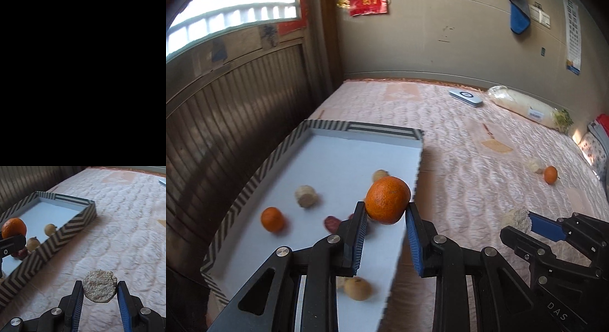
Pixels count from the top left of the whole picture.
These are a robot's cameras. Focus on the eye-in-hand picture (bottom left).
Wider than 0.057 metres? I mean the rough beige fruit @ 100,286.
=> no
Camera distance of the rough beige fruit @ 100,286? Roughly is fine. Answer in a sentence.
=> From where the picture was taken, the rough beige fruit @ 100,286 is about 0.11 metres away.
